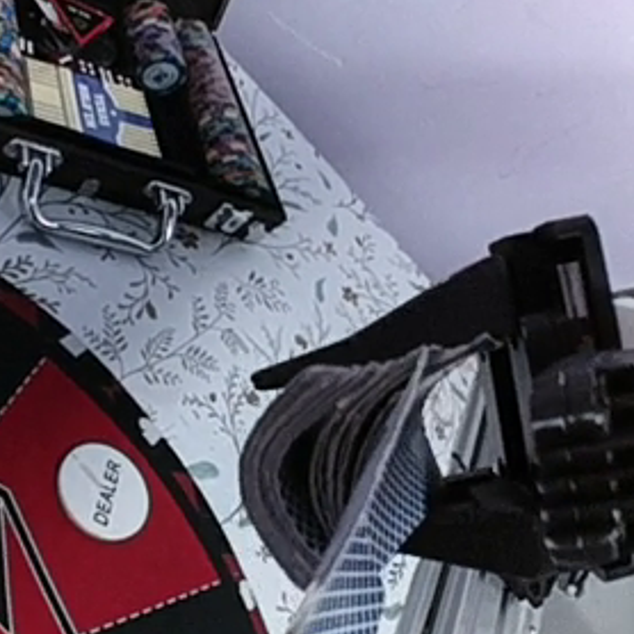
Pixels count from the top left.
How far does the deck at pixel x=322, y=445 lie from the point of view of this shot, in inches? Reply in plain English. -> The camera sees the deck at pixel x=322, y=445 at a depth of 6.4 in.
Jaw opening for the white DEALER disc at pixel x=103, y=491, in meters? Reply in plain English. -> The estimated width of the white DEALER disc at pixel x=103, y=491 is 0.048 m.
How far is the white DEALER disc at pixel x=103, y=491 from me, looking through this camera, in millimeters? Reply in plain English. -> The camera is separated from the white DEALER disc at pixel x=103, y=491 by 346 mm.
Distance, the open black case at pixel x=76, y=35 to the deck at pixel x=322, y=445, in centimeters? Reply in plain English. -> The estimated distance from the deck at pixel x=322, y=445 to the open black case at pixel x=76, y=35 is 43.1 cm.
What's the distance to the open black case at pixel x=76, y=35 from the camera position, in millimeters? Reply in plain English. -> In this image, the depth of the open black case at pixel x=76, y=35 is roughly 498 mm.
